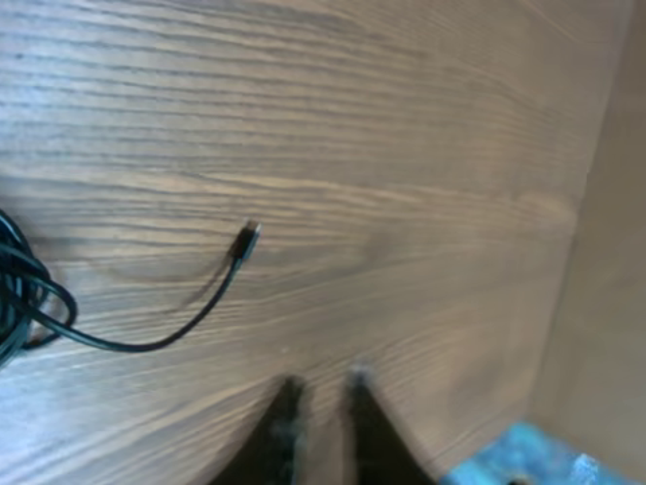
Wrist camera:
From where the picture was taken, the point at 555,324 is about 79.0 centimetres away.
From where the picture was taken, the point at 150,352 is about 28.6 centimetres away.
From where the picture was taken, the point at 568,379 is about 77.8 centimetres away.
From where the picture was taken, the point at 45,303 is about 23.7 centimetres away.
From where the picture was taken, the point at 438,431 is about 59.8 centimetres away.
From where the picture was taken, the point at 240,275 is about 31.6 centimetres away.
